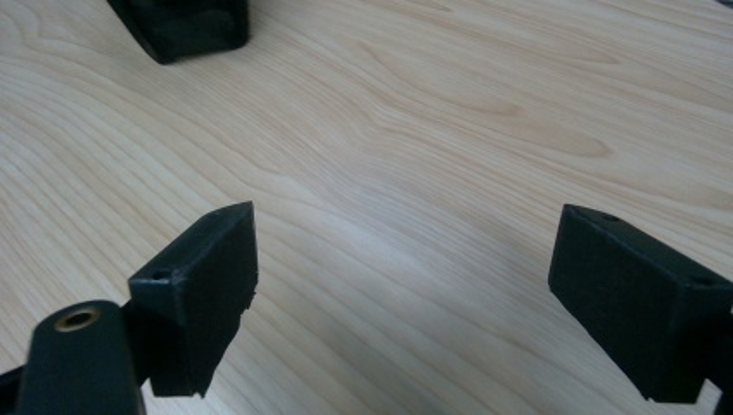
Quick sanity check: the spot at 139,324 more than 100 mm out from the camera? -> No
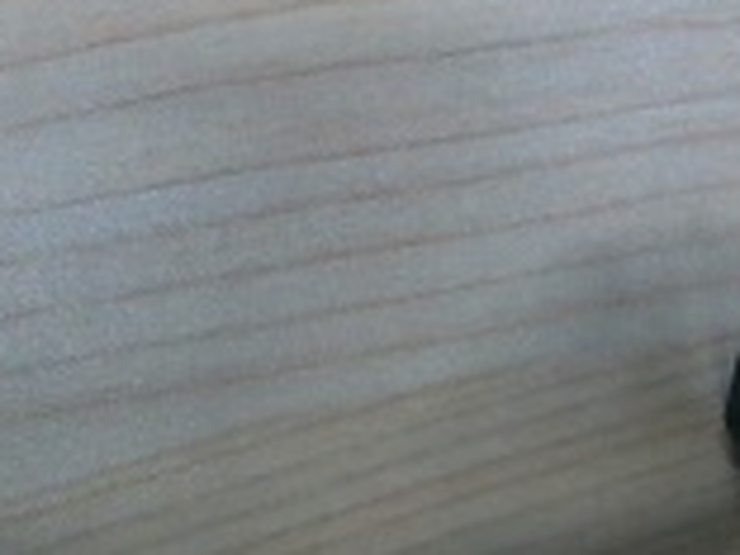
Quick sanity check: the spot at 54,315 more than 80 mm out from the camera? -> Yes
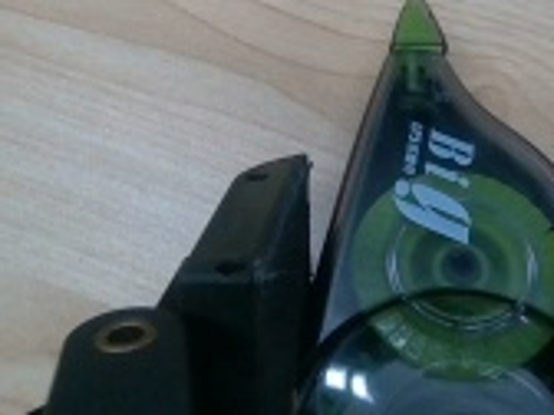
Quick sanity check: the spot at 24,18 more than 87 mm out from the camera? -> Yes
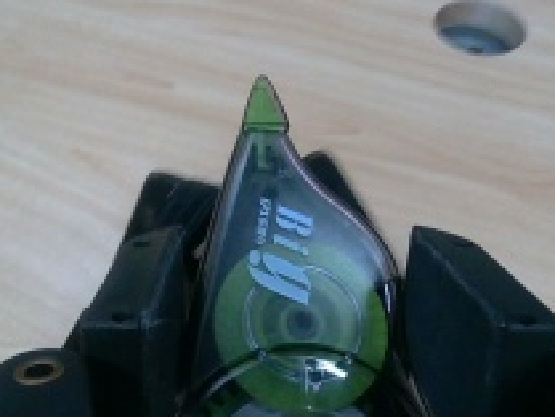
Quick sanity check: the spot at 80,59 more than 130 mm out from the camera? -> Yes
